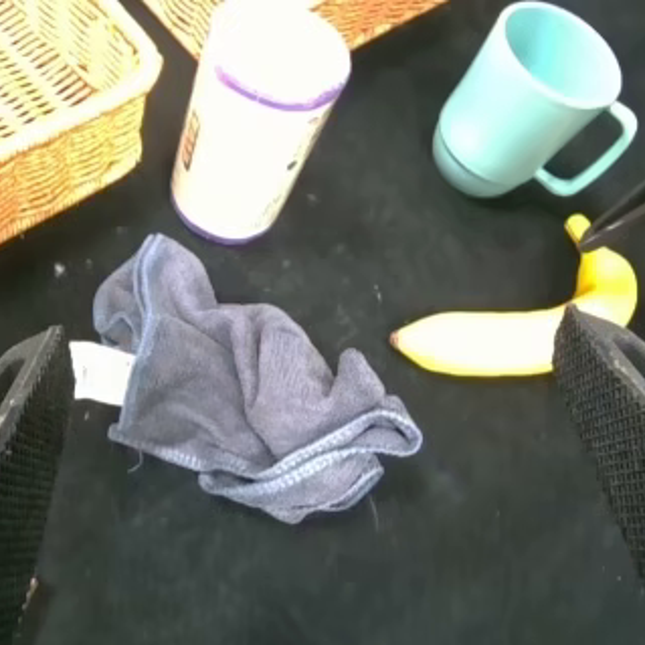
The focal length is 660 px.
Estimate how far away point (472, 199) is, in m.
0.432
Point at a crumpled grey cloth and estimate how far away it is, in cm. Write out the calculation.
Pixel: (241, 385)
Opposite edges: (94, 311), (376, 481)
Apparent span = √((376 − 94)² + (481 − 311)²) = 329 px
Real span ≈ 15.6 cm
Distance from the camera = focal length × real span / apparent span = 660 × 15.6 / 329 = 31.3 cm
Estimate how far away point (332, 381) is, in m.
0.291
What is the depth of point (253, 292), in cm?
35.8
